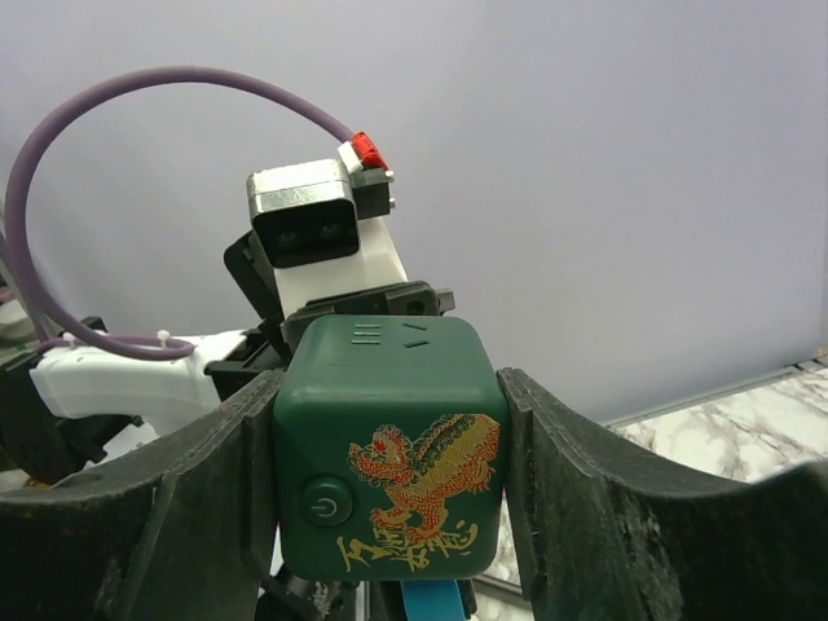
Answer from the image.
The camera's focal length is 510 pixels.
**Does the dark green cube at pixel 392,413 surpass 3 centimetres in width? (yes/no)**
Yes

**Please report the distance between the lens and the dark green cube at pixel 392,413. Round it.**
11 centimetres

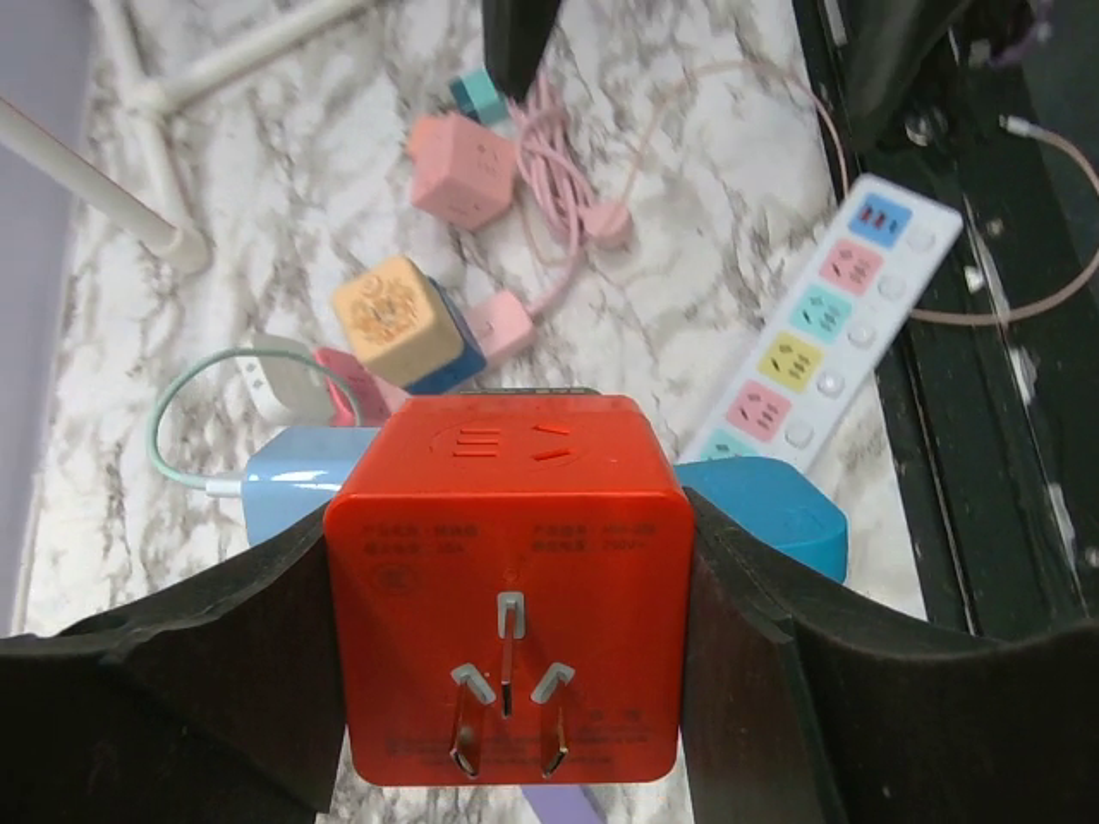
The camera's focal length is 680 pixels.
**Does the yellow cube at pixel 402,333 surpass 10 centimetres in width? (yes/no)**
No

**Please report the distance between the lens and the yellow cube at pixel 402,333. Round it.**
40 centimetres

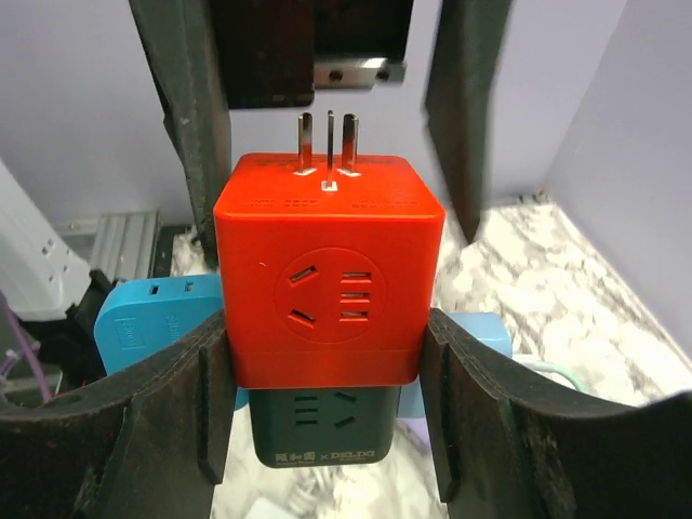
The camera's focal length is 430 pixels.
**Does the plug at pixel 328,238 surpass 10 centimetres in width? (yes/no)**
No

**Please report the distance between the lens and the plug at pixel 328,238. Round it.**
11 centimetres

